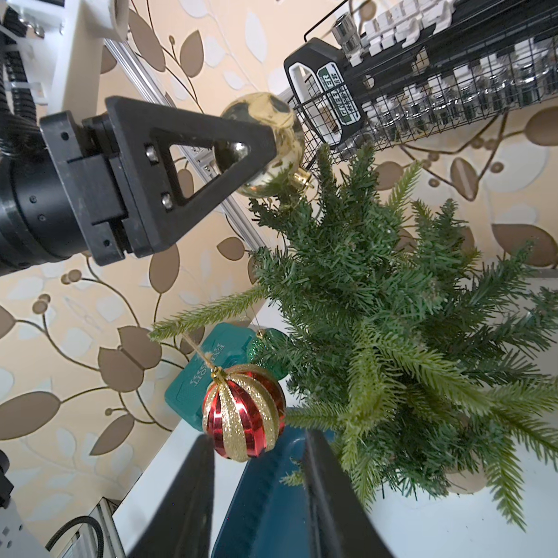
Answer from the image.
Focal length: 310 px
In gripper-forward terms, how far away is the shiny gold bauble seen at (258,107) from the tips? Use cm. Answer in a sentence.
Answer: Along where the gripper points, the separation between its tips and the shiny gold bauble seen at (258,107) is 13.9 centimeters.
how much left or right till im lined up with the shiny gold bauble seen at (258,107)
Use cm. Answer in a sentence.
Answer: Lining my fingers up with the shiny gold bauble seen at (258,107) takes a sideways move of 0.2 centimeters to the right.
